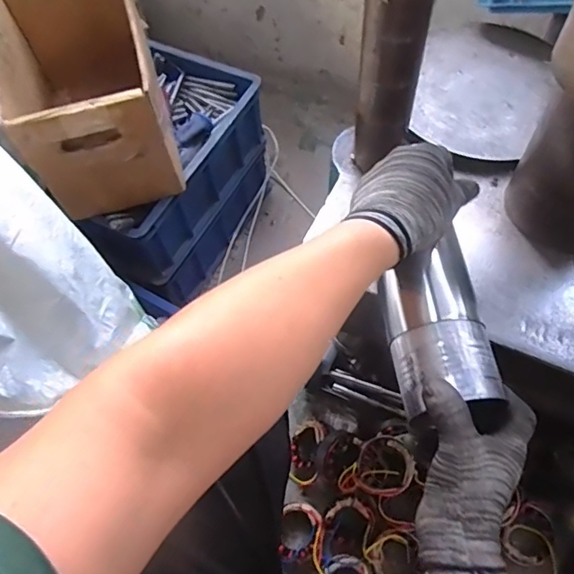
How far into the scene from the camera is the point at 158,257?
887 millimetres

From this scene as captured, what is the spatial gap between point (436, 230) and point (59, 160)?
0.551 metres

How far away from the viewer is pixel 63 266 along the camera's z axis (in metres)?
0.673

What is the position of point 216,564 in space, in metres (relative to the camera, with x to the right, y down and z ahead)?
(-0.060, 0.242, 0.451)

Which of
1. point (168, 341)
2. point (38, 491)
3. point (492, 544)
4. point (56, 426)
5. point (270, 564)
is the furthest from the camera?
point (270, 564)

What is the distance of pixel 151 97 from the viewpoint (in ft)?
2.260

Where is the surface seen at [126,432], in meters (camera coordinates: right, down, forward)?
(-0.081, 0.075, 0.268)

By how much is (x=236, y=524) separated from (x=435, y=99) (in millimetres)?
554

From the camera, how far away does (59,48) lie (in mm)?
876

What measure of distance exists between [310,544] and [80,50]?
35.37 inches

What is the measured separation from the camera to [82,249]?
2.289 ft

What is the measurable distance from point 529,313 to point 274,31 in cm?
103.4

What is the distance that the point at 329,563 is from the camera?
31.08 inches

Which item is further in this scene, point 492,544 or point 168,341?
point 492,544

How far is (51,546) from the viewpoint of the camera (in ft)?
0.744

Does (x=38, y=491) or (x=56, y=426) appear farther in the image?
(x=56, y=426)

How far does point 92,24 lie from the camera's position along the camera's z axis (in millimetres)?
866

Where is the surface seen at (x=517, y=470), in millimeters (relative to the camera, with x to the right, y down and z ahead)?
(188, 149, 403)

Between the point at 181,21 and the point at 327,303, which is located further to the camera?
the point at 181,21

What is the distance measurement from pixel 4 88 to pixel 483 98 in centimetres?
63.6

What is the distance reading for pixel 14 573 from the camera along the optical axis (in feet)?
0.707

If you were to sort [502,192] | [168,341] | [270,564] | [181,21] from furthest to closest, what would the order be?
[181,21], [502,192], [270,564], [168,341]

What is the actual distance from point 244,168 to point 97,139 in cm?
37.3
